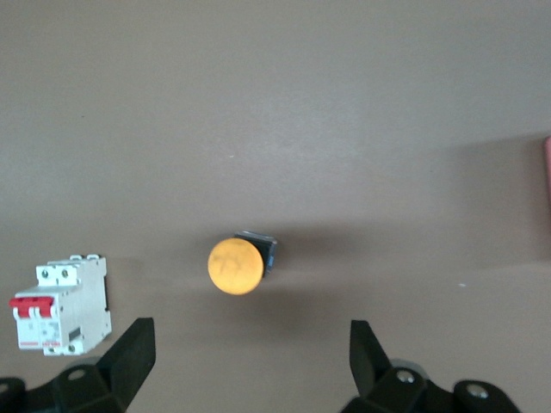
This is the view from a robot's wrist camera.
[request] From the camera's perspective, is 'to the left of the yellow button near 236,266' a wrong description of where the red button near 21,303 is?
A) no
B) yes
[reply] A
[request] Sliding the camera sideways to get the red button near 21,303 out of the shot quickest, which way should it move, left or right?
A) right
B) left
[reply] A
